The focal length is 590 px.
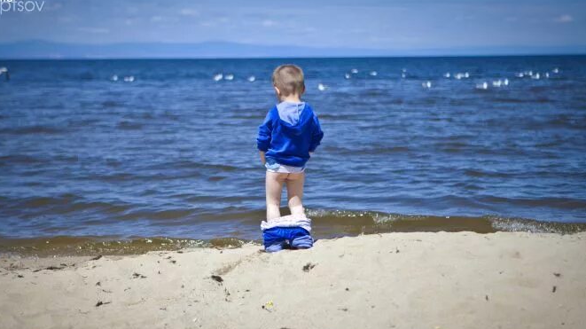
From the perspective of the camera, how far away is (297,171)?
5.08 m

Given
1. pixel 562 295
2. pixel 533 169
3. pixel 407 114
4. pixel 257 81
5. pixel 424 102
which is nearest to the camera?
pixel 562 295

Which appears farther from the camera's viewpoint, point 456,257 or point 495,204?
point 495,204

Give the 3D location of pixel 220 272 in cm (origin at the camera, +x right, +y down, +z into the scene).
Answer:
(-55, 82, 443)

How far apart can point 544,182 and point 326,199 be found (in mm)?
3205

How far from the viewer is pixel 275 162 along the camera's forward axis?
5.02 metres

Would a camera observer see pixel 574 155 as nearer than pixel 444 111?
Yes

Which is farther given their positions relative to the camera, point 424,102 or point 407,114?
point 424,102

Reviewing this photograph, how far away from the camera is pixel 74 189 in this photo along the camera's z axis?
27.8 feet

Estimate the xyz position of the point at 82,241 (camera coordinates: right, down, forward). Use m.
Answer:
(-2.30, 0.85, 6.40)

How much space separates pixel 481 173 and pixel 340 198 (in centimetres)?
256

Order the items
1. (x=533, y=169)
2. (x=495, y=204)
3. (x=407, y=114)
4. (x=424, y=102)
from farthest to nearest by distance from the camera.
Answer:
(x=424, y=102) → (x=407, y=114) → (x=533, y=169) → (x=495, y=204)

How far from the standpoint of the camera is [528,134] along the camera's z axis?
12.8m

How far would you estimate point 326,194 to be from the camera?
8.09 meters

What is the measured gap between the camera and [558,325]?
10.7 ft

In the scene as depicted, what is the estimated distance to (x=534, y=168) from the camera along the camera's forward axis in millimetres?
9278

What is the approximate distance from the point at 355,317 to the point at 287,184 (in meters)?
1.96

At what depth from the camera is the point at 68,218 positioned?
7216 mm

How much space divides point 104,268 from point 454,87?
102ft

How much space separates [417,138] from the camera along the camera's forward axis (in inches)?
488

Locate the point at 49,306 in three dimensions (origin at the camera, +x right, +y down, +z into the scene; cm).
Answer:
(-159, 93, 381)

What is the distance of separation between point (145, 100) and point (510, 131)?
54.5ft

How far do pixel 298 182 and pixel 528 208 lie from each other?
3526 mm
